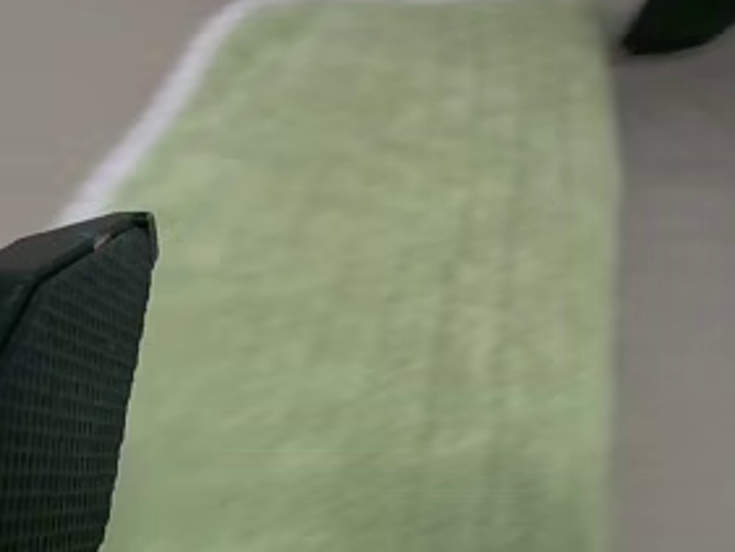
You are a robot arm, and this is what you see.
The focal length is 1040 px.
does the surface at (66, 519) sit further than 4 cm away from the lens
Yes

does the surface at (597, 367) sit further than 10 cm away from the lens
Yes

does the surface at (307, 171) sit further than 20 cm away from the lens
Yes

